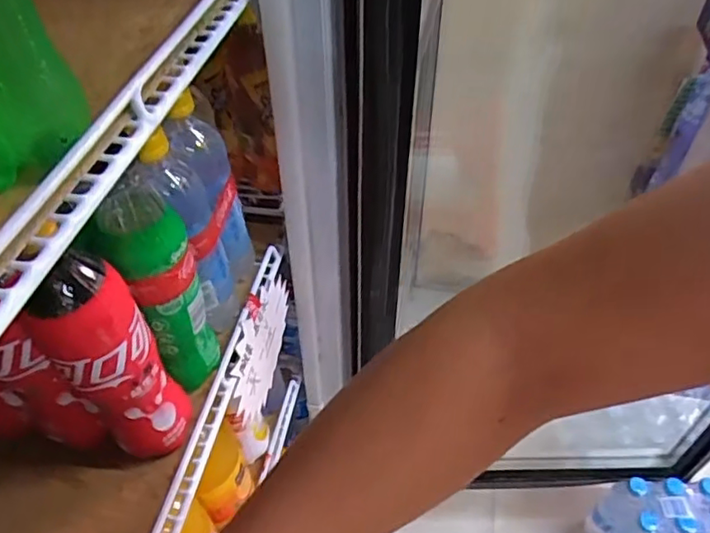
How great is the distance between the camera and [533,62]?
3.811 feet

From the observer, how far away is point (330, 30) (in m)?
0.48

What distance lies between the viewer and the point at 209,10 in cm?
40.4

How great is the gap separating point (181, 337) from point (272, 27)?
256 millimetres

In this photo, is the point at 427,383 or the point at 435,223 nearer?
the point at 427,383

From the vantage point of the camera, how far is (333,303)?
728 millimetres

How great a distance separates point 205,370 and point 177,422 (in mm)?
57

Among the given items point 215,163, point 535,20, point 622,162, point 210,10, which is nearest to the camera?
point 210,10

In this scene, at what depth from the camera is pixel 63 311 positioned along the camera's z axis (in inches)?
13.50

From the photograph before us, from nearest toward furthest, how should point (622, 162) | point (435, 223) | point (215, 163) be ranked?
1. point (215, 163)
2. point (622, 162)
3. point (435, 223)

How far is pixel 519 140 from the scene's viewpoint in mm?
1354

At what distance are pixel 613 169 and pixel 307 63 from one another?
34.75 inches

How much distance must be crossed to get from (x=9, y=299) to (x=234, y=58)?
435 mm

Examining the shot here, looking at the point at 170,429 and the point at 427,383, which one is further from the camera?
the point at 170,429

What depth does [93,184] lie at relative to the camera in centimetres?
28.6

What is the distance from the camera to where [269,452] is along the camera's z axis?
0.74 meters

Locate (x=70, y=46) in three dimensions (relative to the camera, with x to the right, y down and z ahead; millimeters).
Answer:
(-186, -144, 384)

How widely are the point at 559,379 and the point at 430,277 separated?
139.1 cm

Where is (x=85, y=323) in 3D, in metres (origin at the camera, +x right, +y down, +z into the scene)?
(-0.165, 0.035, 0.358)

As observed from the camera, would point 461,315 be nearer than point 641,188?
Yes

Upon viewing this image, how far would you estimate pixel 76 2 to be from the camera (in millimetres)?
424

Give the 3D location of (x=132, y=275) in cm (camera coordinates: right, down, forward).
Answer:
(-15.4, 0.7, 40.4)

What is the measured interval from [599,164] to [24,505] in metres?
1.09
